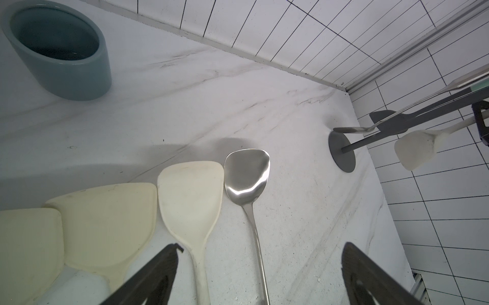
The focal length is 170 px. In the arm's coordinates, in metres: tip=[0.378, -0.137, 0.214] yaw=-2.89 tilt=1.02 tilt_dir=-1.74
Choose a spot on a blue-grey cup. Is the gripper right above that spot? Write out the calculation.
Blue-grey cup: pixel (56, 40)
Spot straight below the gripper: (177, 240)
Gap right in the image: about -0.180 m
Gap up in the image: about 0.206 m
Image right, in the arm's axes = (cos(yaw), sin(yaw)) = (cos(-2.89), sin(-2.89)) = (-0.969, -0.249)
Image up, in the arm's axes = (-sin(yaw), cos(yaw)) = (0.249, -0.969)
Move = gap right * image right + gap up * image up = -0.180 * (-0.969, -0.249) + 0.206 * (0.249, -0.969) = (0.226, -0.155) m
Target = tip + move = (0.378, -0.137) + (0.226, -0.155) = (0.604, -0.292) m
Length of the move = sqrt(0.226^2 + (-0.155)^2) = 0.274 m
Lined up (within 0.02 m)? 0.274 >= 0.02, so no
